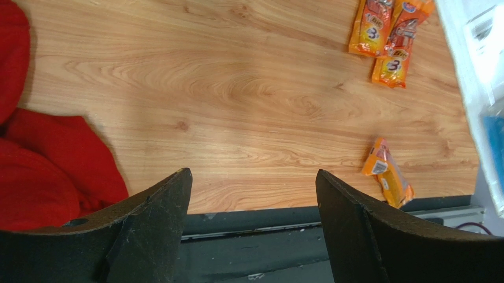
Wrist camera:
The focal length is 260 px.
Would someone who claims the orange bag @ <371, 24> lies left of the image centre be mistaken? yes
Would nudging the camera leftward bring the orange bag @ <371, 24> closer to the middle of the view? no
